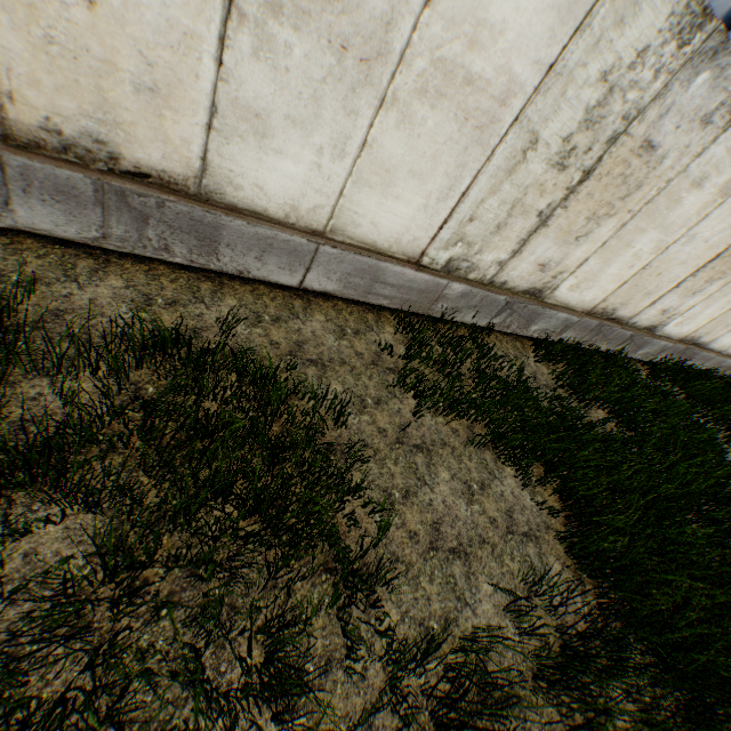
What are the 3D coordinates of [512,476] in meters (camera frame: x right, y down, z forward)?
(1.68, 1.27, 4.17)

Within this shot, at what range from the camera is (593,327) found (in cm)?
662

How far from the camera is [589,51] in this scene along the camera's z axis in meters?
3.01

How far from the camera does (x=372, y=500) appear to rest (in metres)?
3.16

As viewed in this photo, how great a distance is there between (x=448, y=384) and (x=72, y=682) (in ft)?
13.3

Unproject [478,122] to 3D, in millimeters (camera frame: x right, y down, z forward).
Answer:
(999, -2154, 3244)

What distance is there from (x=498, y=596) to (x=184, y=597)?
2.51 meters

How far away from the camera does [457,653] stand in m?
2.71

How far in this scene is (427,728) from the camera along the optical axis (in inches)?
92.2

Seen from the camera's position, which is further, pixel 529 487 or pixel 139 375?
pixel 529 487

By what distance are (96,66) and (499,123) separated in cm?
311

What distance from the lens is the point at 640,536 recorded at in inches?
159

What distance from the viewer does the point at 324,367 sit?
3.87 meters

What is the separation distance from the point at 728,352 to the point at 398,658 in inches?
466

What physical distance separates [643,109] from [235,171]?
389cm

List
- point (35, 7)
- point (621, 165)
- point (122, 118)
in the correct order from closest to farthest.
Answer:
point (35, 7), point (122, 118), point (621, 165)

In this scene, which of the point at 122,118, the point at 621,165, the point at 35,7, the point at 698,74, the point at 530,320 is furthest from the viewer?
the point at 530,320

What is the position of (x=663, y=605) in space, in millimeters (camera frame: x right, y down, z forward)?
(2892, 2337, 3553)

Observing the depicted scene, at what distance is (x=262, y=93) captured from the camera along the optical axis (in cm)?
269

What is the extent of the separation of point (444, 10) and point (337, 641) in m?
4.38

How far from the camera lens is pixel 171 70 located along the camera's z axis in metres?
2.47

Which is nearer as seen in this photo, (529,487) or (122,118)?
(122,118)

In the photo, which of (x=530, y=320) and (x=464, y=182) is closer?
(x=464, y=182)
